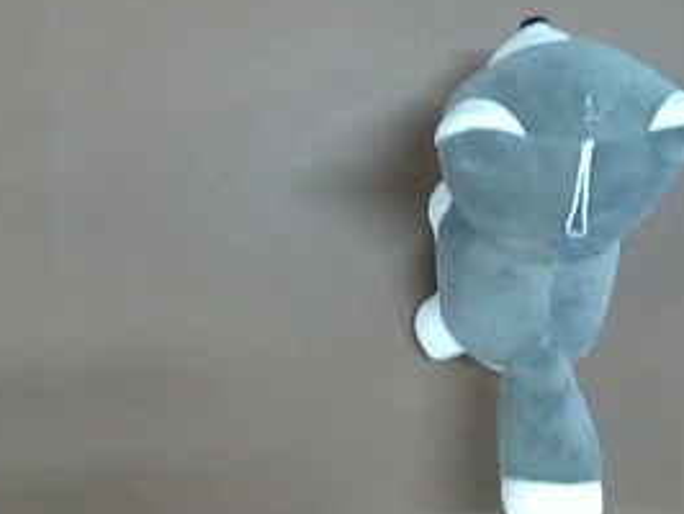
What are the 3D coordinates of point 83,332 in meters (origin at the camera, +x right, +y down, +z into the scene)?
(-0.163, 0.048, 0.616)

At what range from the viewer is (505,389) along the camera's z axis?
0.56 metres

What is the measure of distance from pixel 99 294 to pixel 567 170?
0.30 m

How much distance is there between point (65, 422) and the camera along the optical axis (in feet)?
2.02

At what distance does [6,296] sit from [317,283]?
196 mm

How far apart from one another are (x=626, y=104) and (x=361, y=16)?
20.4 centimetres

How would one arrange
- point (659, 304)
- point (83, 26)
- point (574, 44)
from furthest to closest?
point (659, 304) → point (83, 26) → point (574, 44)

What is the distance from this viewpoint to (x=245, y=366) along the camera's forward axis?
626 mm

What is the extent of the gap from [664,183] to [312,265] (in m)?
0.22

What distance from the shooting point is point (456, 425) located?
641 mm

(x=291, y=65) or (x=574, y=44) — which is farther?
(x=291, y=65)

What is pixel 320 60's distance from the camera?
623 mm

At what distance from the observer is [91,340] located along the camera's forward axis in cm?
61.6

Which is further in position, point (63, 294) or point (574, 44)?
point (63, 294)

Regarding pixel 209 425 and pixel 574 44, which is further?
pixel 209 425

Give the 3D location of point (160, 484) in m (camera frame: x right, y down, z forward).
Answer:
(-0.116, 0.145, 0.625)

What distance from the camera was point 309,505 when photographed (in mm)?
634

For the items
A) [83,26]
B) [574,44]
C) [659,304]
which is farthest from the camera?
[659,304]

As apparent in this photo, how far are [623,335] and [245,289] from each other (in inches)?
9.53

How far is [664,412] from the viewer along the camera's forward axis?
0.65 meters

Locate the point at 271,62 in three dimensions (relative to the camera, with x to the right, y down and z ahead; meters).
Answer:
(-0.045, -0.121, 0.620)

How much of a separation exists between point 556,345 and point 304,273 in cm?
16.2

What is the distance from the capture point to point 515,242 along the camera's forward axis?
20.55 inches
